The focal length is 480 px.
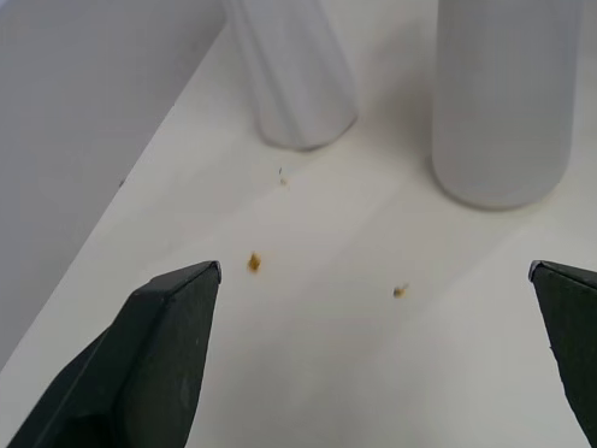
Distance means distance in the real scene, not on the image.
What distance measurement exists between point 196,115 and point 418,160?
0.194 m

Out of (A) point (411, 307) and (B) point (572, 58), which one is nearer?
(B) point (572, 58)

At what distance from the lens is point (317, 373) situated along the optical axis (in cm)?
25.3

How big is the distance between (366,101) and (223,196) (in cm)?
12.8

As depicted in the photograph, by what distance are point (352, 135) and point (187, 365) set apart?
28.2 cm

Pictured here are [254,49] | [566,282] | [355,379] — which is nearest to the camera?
[566,282]

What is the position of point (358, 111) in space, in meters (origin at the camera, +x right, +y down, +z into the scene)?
(0.044, -0.082, 0.349)

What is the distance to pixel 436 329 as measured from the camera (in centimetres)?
24.8

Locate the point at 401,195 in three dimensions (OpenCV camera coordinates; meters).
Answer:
(0.066, -0.018, 0.303)

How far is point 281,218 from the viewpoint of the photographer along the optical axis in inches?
12.61

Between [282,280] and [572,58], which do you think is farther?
[282,280]

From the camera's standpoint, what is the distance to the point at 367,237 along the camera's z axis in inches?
11.51

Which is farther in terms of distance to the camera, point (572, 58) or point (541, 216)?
point (541, 216)

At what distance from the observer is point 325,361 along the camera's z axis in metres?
0.256

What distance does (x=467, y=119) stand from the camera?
234 mm

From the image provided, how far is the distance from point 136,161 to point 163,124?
0.133ft

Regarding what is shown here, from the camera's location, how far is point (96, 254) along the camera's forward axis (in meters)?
0.350

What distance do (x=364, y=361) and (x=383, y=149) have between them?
0.150 meters

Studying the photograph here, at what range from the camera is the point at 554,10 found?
18.5 centimetres

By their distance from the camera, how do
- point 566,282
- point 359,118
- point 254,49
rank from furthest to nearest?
1. point 359,118
2. point 254,49
3. point 566,282

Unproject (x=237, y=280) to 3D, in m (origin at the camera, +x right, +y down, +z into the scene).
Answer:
(-0.038, 0.036, 0.303)

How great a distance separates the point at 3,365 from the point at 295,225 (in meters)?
0.215

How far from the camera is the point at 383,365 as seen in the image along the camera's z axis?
0.804 ft
